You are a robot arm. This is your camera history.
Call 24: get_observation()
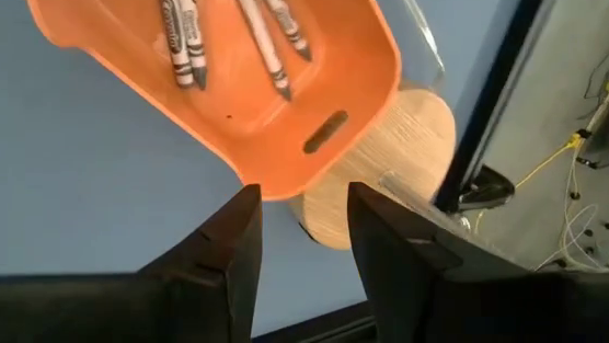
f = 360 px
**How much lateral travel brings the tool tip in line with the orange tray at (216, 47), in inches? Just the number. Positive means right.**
-1.6

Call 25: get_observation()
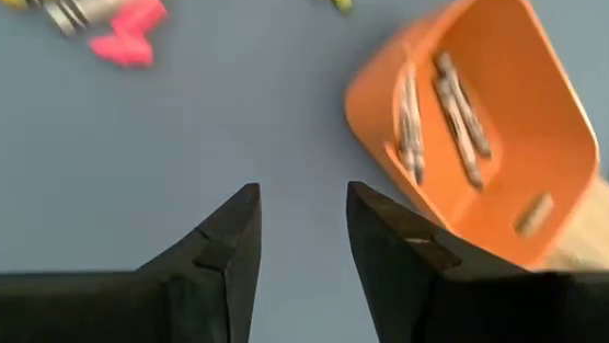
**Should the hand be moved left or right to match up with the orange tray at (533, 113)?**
right

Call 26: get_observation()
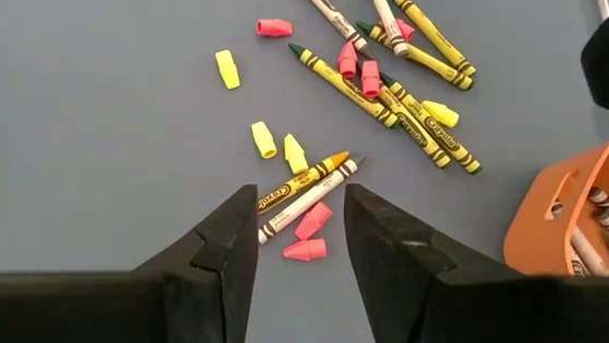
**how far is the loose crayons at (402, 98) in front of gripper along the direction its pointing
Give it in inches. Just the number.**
5.6

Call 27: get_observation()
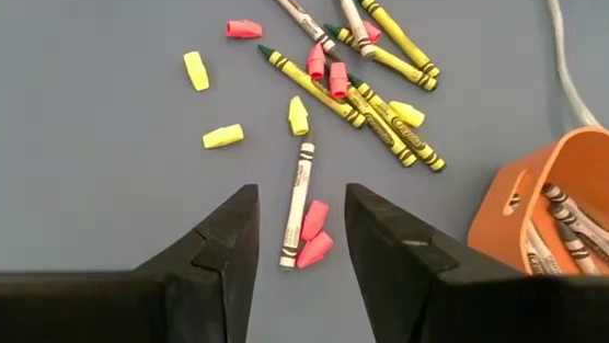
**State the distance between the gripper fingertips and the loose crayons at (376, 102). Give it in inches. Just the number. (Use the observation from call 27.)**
6.2

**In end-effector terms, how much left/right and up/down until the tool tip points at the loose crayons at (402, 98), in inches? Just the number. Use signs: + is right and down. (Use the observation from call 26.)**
3.1, -0.1

